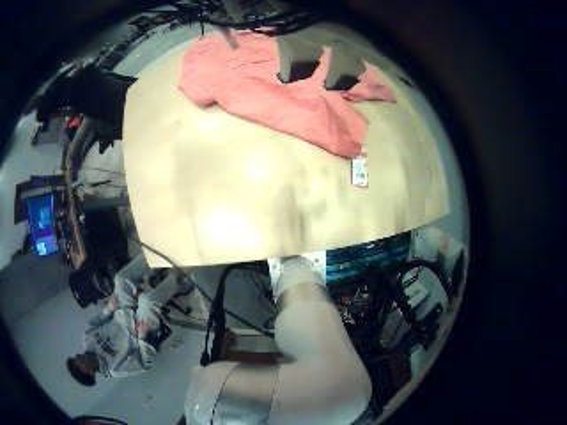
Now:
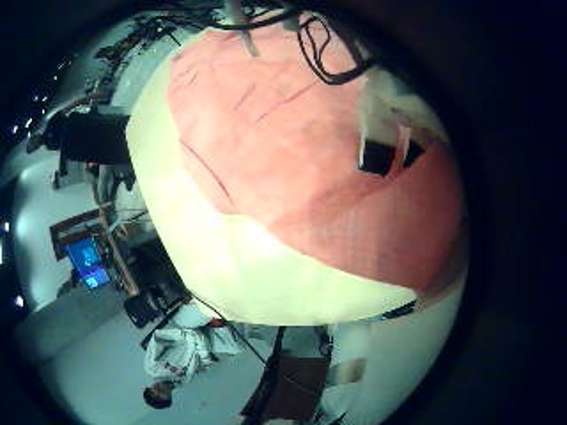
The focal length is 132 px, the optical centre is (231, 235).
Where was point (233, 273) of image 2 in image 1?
[186, 204]
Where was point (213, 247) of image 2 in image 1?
[175, 179]
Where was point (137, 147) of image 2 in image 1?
[135, 102]
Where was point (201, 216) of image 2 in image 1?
[172, 153]
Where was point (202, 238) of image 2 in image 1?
[168, 172]
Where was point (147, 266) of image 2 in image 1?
[98, 242]
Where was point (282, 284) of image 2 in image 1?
[228, 210]
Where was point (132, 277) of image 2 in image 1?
[82, 239]
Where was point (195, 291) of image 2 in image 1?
[146, 235]
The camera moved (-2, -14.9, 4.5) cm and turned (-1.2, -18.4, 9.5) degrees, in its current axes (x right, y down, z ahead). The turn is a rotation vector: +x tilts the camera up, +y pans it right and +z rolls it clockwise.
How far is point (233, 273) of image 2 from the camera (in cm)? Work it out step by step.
Same point in image 1: (186, 204)
Lens distortion: small
Corrected for the turn = (186, 204) rotated by (1.2, 18.4, -9.5) degrees = (225, 207)
Shift in y = 207 - 273 = -66 px
Pixels from centre = 207 - 235 = -28 px
Depth = (focal length × move down - pixels from centre × move ahead) / shift = (132 × (-14.9) - (-28) × 4.5) / (-66) = (-1966.8 - (-126)) / (-66) = -1840.8 / (-66) = 27.9 cm
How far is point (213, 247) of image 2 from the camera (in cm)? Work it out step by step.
Same point in image 1: (175, 179)
Lens distortion: too large to triangulate
Depth ≈ 27.2 cm
